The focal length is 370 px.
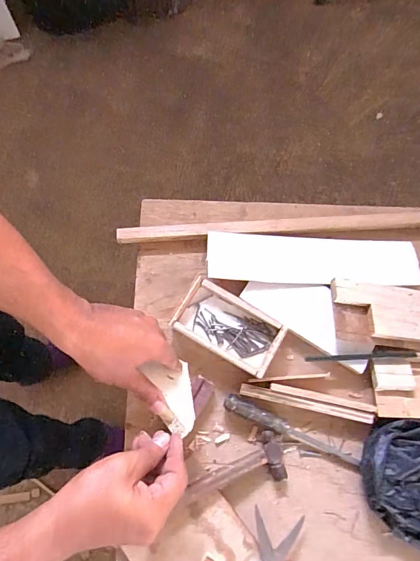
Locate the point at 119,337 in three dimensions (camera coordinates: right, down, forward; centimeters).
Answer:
(-9.6, 6.1, 40.5)

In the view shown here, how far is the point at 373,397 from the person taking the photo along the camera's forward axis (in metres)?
0.507

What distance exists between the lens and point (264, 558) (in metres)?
0.437

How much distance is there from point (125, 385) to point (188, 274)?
0.201m

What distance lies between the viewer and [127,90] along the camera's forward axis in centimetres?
137.8

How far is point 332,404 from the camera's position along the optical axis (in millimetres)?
498

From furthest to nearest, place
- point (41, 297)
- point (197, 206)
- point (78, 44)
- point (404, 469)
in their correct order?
point (78, 44), point (197, 206), point (404, 469), point (41, 297)

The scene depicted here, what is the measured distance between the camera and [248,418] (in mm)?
498

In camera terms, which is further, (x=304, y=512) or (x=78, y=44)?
(x=78, y=44)

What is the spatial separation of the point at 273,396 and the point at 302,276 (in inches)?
6.81

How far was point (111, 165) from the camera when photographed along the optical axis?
4.931 feet

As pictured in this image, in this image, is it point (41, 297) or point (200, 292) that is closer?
point (41, 297)

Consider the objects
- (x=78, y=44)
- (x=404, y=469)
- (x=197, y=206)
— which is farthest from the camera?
(x=78, y=44)

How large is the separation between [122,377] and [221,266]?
20.9 centimetres

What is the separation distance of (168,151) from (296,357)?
111.4 centimetres

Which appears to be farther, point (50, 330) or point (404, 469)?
point (404, 469)

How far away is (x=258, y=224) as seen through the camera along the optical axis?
56.3 cm

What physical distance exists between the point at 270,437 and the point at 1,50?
1.583m

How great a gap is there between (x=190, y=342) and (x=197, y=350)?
0.048 ft

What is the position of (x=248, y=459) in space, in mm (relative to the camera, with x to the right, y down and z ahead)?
(51, 229, 483)

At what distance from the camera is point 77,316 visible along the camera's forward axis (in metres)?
0.384

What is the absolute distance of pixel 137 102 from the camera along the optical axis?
4.509 feet

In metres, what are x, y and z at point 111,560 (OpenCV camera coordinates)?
(-0.263, 0.748, 1.032)
